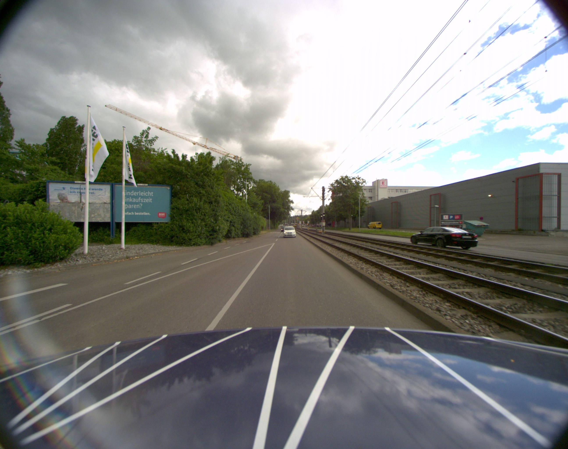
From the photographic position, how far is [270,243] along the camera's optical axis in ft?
65.3

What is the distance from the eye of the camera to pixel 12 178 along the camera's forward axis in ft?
50.7

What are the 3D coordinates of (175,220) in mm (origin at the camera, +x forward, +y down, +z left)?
(14353, -418, 7908)

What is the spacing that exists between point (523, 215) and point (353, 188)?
2777 centimetres

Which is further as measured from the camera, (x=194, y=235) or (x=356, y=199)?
(x=356, y=199)

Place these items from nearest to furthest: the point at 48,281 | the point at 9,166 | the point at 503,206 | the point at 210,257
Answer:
the point at 48,281
the point at 210,257
the point at 9,166
the point at 503,206

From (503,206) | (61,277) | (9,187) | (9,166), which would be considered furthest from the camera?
(503,206)

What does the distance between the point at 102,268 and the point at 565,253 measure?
24144 millimetres

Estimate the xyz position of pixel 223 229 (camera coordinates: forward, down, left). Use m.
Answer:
(17.05, 0.24, 5.29)

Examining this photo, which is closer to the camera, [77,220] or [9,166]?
[77,220]

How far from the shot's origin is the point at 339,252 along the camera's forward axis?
10.8 metres

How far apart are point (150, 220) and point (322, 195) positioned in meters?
22.9

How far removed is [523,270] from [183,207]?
1757 centimetres

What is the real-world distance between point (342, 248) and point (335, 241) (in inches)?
210

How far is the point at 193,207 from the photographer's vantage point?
572 inches

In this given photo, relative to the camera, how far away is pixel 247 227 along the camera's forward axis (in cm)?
2363

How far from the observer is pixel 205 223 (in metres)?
15.5

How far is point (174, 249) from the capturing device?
1345 cm

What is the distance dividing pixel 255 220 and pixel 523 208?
3772 cm

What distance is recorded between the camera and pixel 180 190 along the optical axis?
1487 centimetres

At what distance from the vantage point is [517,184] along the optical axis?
28.1 meters

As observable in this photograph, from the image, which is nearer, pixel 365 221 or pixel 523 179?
pixel 523 179

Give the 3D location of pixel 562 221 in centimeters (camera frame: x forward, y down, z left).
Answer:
(2639, -63, -3672)
